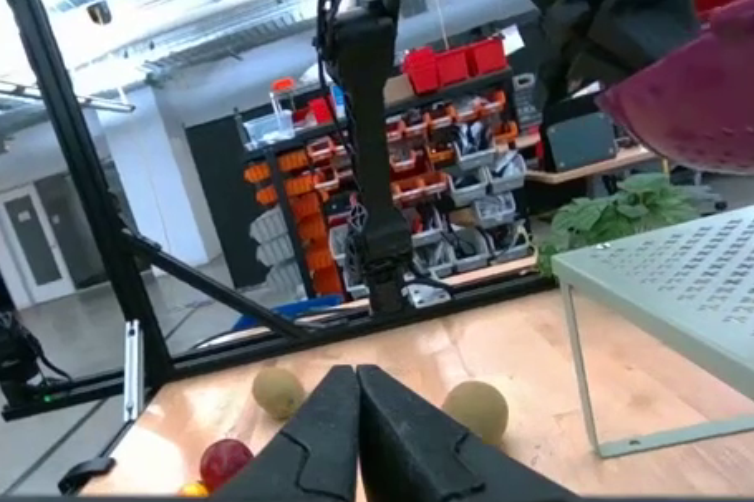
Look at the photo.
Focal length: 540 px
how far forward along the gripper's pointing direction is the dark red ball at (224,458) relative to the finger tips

Approx. 28.3 cm.

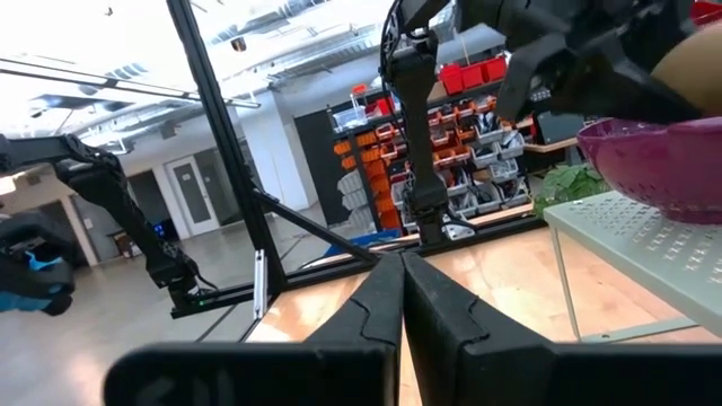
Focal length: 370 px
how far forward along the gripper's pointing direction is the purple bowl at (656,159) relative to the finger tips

Approx. 11.0 cm.

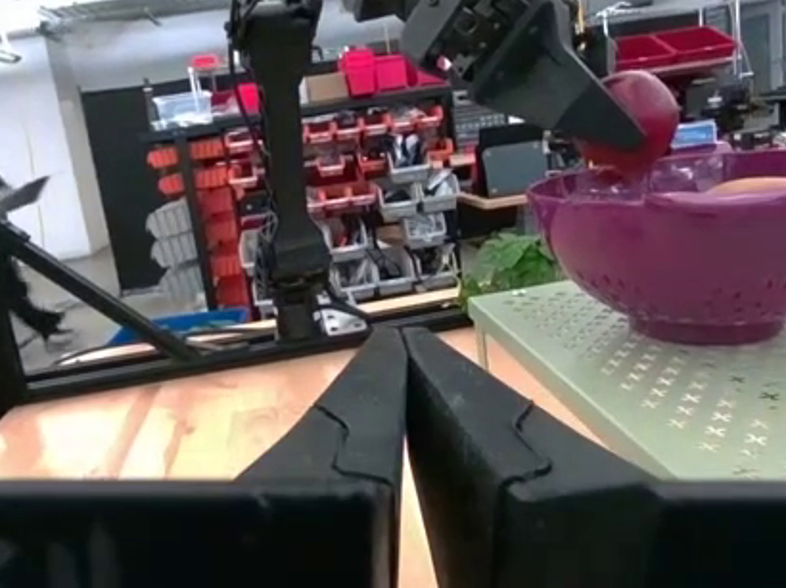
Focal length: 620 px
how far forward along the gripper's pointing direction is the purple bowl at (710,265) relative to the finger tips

Approx. 11.6 cm.

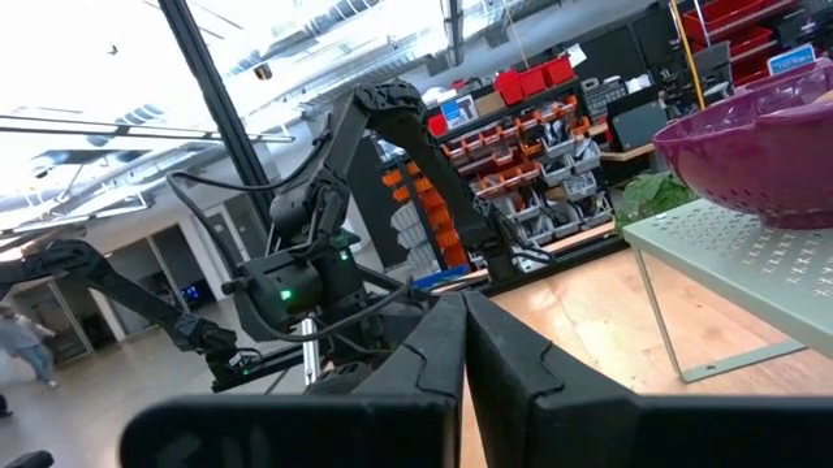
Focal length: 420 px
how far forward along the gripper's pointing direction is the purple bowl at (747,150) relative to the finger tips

Approx. 10.8 cm.

